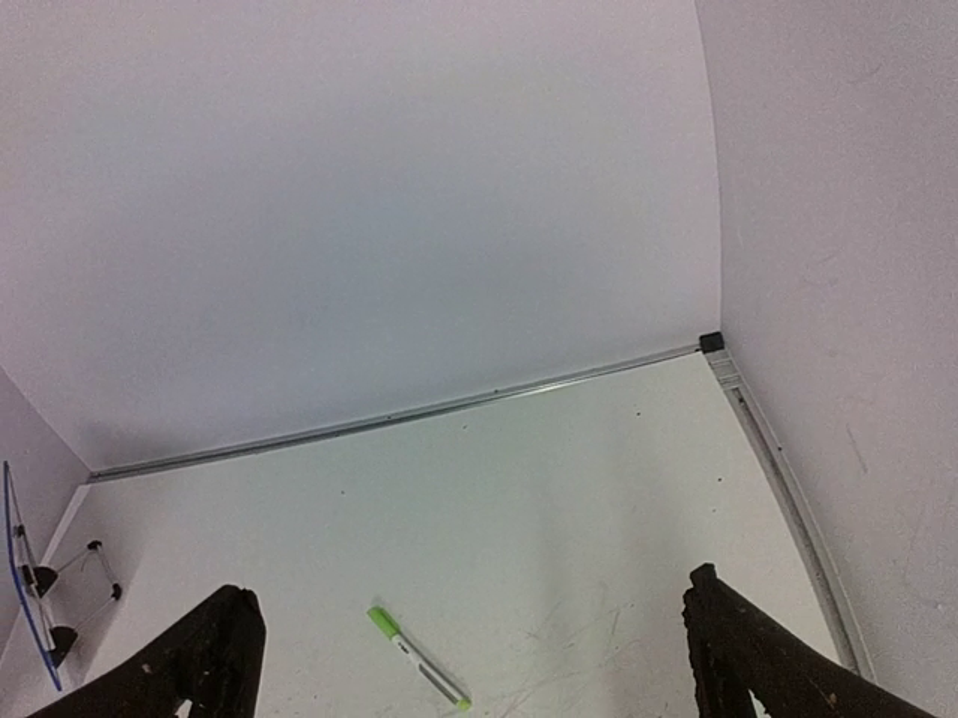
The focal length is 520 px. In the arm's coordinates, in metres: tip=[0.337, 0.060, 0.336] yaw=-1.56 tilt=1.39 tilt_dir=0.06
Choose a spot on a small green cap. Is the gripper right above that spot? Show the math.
Small green cap: pixel (391, 628)
Spot straight below the gripper: below the picture
Error right in the picture ≈ -0.177 m
Error up in the picture ≈ 0.156 m
Picture right, in the arm's axes = (cos(yaw), sin(yaw)) = (cos(-1.56), sin(-1.56)) = (0.011, -1.000)
Picture up, in the arm's axes = (-sin(yaw), cos(yaw)) = (1.000, 0.011)
Move = error right × picture right + error up × picture up = -0.177 × (0.011, -1.000) + 0.156 × (1.000, 0.011) = (0.154, 0.179) m
New position = tip + move = (0.337, 0.060) + (0.154, 0.179) = (0.491, 0.239) m
Length of the move = √(0.154² + 0.179²) = 0.236 m
Lined up (within 0.02 m)? 0.236 ≥ 0.02, so no
